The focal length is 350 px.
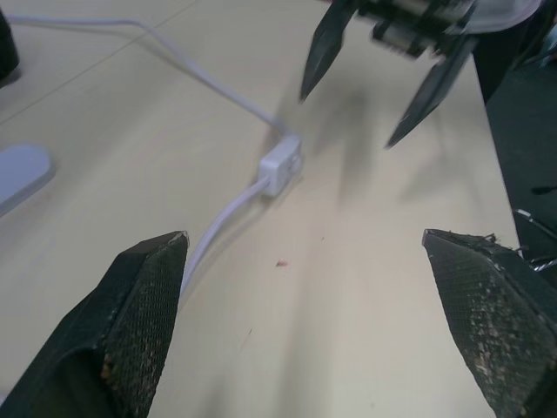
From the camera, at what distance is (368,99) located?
1.116 ft

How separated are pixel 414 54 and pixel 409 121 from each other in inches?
1.94

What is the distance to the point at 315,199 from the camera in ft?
0.81

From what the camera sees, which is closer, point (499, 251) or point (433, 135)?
point (499, 251)

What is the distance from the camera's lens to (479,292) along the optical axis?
74 millimetres

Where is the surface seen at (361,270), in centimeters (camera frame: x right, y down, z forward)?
(5.2, 3.7, 21.5)

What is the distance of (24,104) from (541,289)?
1.127 feet

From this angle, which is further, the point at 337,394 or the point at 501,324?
the point at 337,394

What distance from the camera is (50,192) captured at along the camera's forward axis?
8.59 inches

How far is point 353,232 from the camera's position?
0.23m

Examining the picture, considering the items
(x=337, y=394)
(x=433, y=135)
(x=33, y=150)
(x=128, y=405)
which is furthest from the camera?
(x=433, y=135)

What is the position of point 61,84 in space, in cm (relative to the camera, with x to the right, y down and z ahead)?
(-18.8, -10.9, 29.2)

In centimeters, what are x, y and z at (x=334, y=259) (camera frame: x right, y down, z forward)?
(3.5, 3.1, 21.7)

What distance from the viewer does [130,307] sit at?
64mm

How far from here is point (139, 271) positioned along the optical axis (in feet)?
0.23

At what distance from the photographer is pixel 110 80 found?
30.6cm

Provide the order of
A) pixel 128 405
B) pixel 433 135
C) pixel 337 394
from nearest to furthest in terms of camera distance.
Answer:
pixel 128 405, pixel 337 394, pixel 433 135

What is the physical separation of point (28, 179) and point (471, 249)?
25.4 centimetres

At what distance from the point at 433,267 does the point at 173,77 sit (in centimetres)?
30.2

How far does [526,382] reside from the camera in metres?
0.06

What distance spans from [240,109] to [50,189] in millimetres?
161
